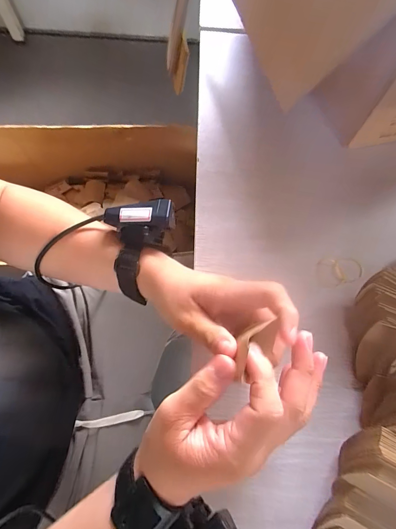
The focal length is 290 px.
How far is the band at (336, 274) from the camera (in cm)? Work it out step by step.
Endpoints: (316, 272), (362, 272)
True size ≈ 5.6 cm
Size in pixels = 362 − 316 = 46 px
Distance = focal length × true size / size in pixels = 290 × 5.6 / 46 = 35.3 cm
